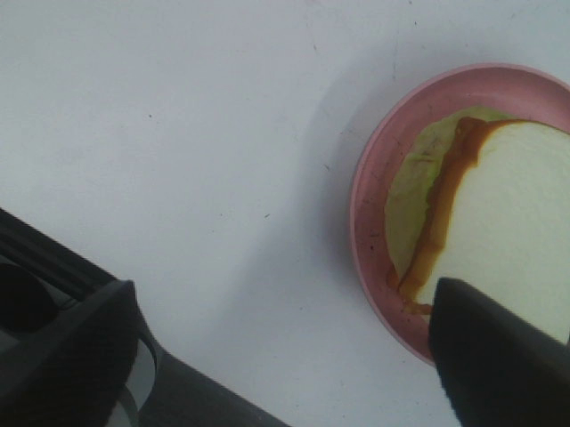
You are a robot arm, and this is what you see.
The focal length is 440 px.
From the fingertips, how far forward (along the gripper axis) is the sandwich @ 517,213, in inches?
6.1 inches.
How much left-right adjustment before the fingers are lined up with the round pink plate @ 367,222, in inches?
2.5 inches to the right.
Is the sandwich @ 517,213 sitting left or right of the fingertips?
Right.
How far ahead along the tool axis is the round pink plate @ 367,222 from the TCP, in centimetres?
18.5 centimetres.
